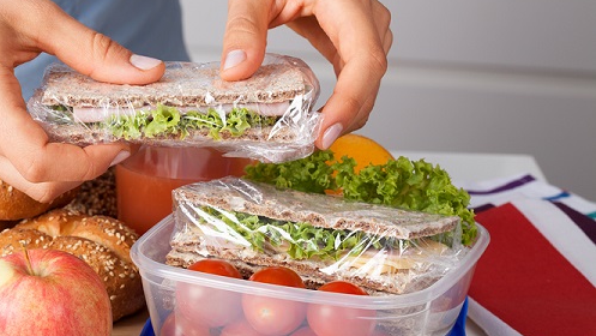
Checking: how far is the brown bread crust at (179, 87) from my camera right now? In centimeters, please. The brown bread crust at (179, 87) appears at a camera distance of 77.9 centimetres.
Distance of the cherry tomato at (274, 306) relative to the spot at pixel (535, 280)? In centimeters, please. Straight-line distance, the spot at pixel (535, 280) to the cherry tomato at (274, 306): 23.0 centimetres.
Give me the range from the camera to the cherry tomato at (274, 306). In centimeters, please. The camera's distance to the cherry tomato at (274, 306) comes out to 72.1 centimetres.
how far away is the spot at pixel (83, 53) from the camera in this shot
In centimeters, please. The spot at pixel (83, 53) lies at roughly 79.1 centimetres from the camera.
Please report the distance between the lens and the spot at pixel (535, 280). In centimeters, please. The distance from the camera to the spot at pixel (535, 280) is 89.5 centimetres.
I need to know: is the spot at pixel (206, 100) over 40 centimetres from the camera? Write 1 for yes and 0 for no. 1
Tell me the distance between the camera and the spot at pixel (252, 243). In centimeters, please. The camera is separated from the spot at pixel (252, 243) by 75.2 centimetres.
